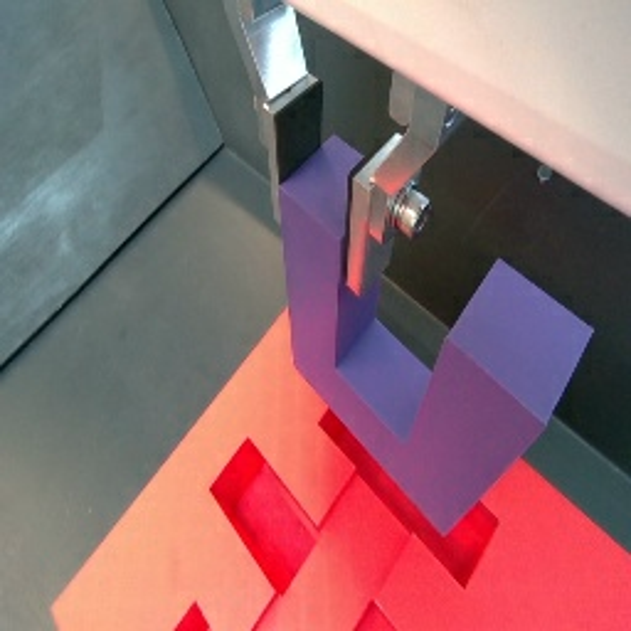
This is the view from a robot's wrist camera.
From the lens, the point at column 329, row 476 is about 228 mm away.
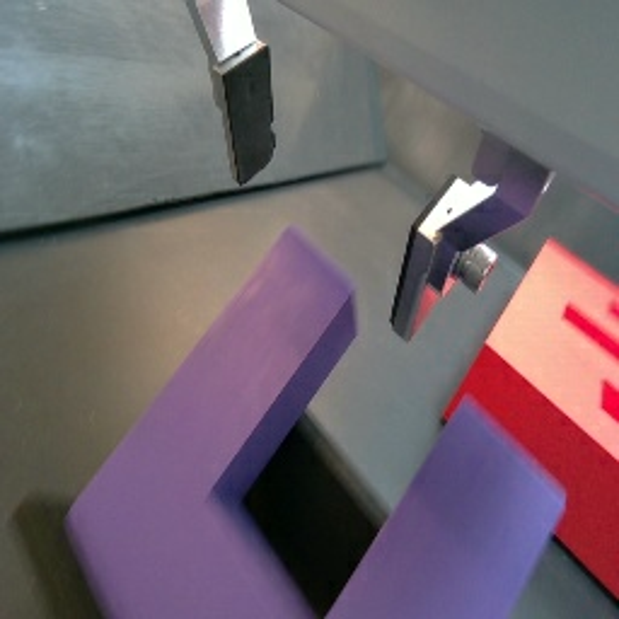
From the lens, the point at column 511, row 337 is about 226 mm away.
